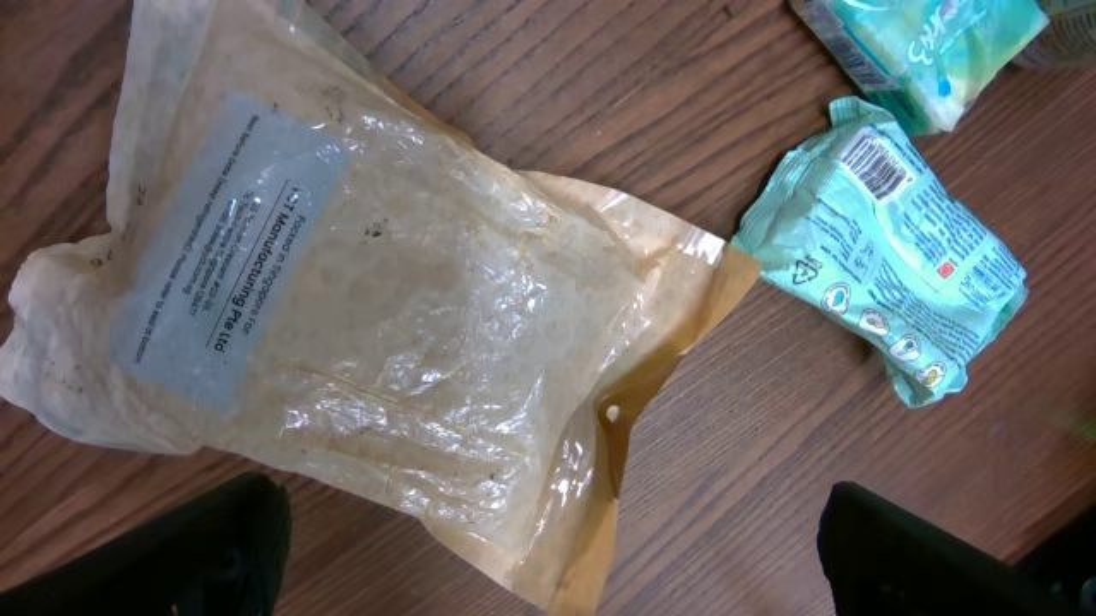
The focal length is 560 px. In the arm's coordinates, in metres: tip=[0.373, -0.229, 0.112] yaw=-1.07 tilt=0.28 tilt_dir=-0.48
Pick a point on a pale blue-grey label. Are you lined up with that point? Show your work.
Pale blue-grey label: at (249, 202)
Where the gripper would land: (486, 342)
Gap right in the image ≈ -0.059 m
Gap up in the image ≈ 0.044 m
Image right, in the arm's axes = (cos(yaw), sin(yaw)) = (cos(-1.07), sin(-1.07)) = (0.480, -0.877)
Image up, in the arm's axes = (-sin(yaw), cos(yaw)) = (0.877, 0.480)
Move = gap right × image right + gap up × image up = -0.059 × (0.480, -0.877) + 0.044 × (0.877, 0.480) = (0.010, 0.073) m
Goal = tip + move = (0.373, -0.229) + (0.010, 0.073) = (0.383, -0.156) m
Length of the move = √(0.010² + 0.073²) = 0.074 m
Lined up (within 0.02 m)? 0.074 ≥ 0.02, so no
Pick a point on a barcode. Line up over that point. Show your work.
Barcode: at (869, 156)
Where the gripper would land: (486, 342)
Gap right in the image ≈ 0.143 m
Gap up in the image ≈ 0.055 m
Image right, in the arm's axes = (cos(yaw), sin(yaw)) = (cos(-1.07), sin(-1.07)) = (0.480, -0.877)
Image up, in the arm's axes = (-sin(yaw), cos(yaw)) = (0.877, 0.480)
Move = gap right × image right + gap up × image up = 0.143 × (0.480, -0.877) + 0.055 × (0.877, 0.480) = (0.117, -0.099) m
Goal = tip + move = (0.373, -0.229) + (0.117, -0.099) = (0.490, -0.328) m
Length of the move = √(0.117² + (-0.099)²) = 0.153 m
Lined up before the move (within 0.02 m)? 0.153 ≥ 0.02, so no
